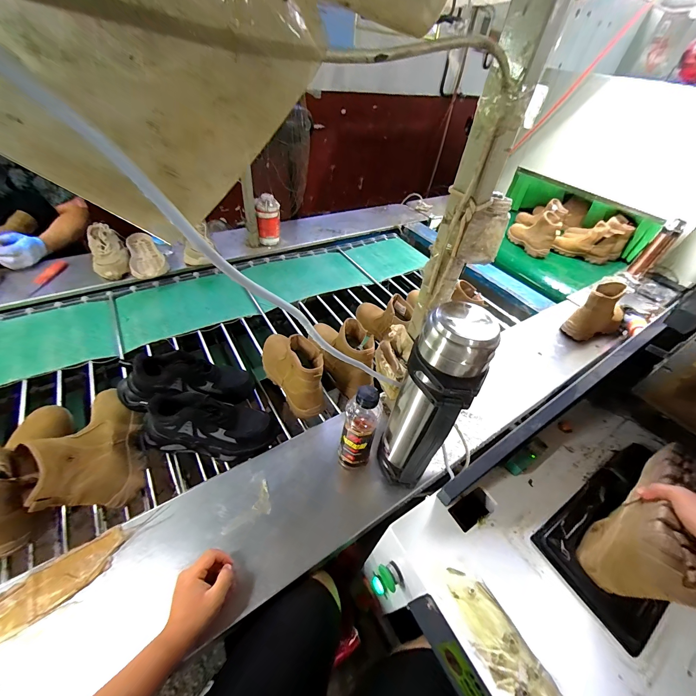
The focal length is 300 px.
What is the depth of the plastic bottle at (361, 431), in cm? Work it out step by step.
Edge pixels: (366, 385), (353, 467)
Physical size across the line of sight ≈ 16.4 cm
Size in pixels = √((366 − 353)² + (467 − 385)²) = 83 px
Depth = focal length × physical size ÷ size in pixels = 300 × 16.4 ÷ 83 = 59.3 cm
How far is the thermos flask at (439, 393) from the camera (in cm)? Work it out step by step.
Edge pixels: (472, 304), (401, 484)
Physical size across the line of sight ≈ 33.6 cm
Size in pixels = √((472 − 401)² + (484 − 304)²) = 193 px
Depth = focal length × physical size ÷ size in pixels = 300 × 33.6 ÷ 193 = 52.2 cm
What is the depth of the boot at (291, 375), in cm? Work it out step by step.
Edge pixels: (299, 334), (299, 419)
Physical size across the line of sight ≈ 21.3 cm
Size in pixels = 419 − 334 = 85 px
Depth = focal length × physical size ÷ size in pixels = 300 × 21.3 ÷ 85 = 75.2 cm
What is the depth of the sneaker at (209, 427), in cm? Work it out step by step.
Edge pixels: (143, 416), (276, 437)
Physical size across the line of sight ≈ 28.7 cm
Size in pixels = √((276 − 143)² + (437 − 416)²) = 135 px
Depth = focal length × physical size ÷ size in pixels = 300 × 28.7 ÷ 135 = 63.8 cm
